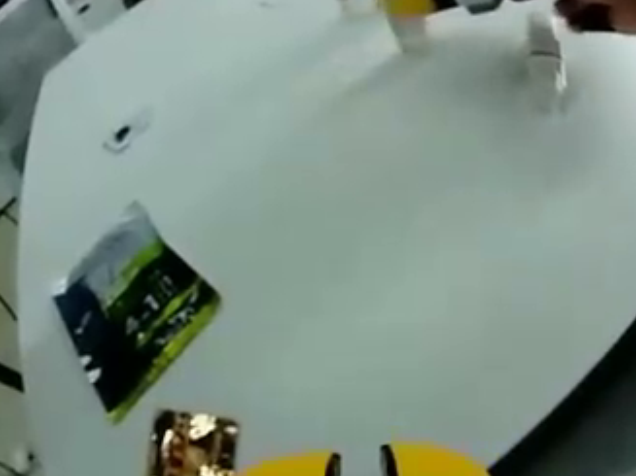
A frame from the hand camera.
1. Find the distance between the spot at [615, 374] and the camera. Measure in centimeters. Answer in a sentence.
The depth of the spot at [615, 374] is 16.1 cm.
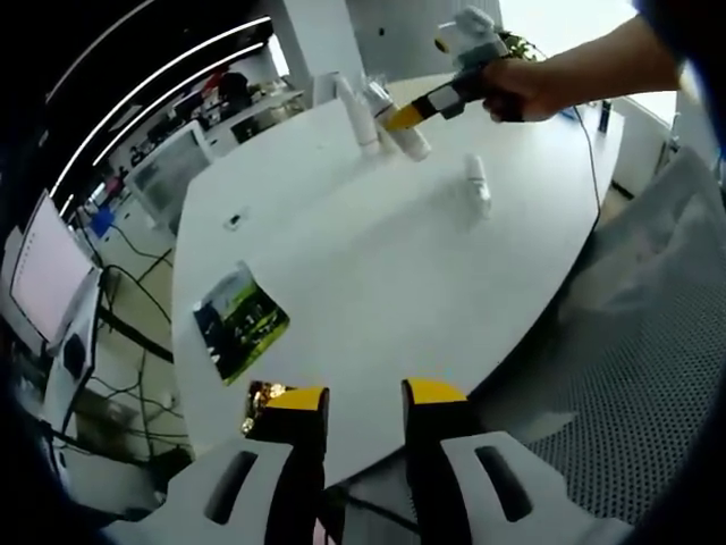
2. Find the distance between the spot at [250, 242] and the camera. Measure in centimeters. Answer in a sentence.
The depth of the spot at [250, 242] is 36.3 cm.
